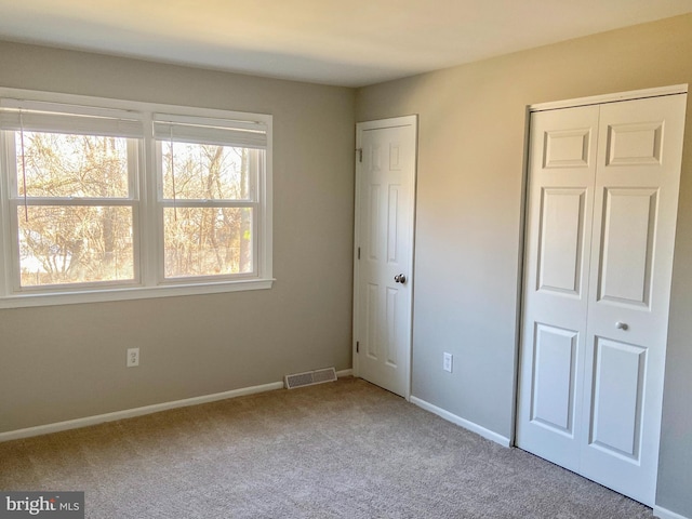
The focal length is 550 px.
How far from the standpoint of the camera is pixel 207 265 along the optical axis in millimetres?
3900

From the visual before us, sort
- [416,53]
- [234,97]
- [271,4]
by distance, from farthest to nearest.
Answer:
1. [234,97]
2. [416,53]
3. [271,4]

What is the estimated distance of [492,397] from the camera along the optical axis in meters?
3.39

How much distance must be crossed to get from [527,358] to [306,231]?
1888 mm

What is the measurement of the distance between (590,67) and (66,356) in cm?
339

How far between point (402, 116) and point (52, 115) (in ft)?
7.32

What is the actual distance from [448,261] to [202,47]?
199 centimetres

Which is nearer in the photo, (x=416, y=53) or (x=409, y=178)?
(x=416, y=53)

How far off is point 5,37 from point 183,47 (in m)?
0.93

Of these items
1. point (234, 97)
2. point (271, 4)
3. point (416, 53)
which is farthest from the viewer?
point (234, 97)

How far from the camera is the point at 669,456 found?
2.53 metres

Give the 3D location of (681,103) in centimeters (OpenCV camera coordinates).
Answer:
(149, -69, 246)

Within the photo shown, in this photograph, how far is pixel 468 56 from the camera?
3.26 metres

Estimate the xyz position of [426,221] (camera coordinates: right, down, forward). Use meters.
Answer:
(0.55, -0.26, 3.80)

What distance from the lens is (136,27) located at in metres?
2.77

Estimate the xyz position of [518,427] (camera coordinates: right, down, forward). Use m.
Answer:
(1.02, 1.00, 3.28)

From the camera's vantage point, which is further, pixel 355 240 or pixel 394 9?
pixel 355 240

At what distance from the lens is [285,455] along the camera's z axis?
3146 mm

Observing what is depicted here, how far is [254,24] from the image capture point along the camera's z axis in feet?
8.80

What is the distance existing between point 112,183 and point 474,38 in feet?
7.62

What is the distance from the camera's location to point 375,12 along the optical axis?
2.46 meters

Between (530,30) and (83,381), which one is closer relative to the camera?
(530,30)

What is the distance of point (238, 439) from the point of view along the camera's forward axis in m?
3.34
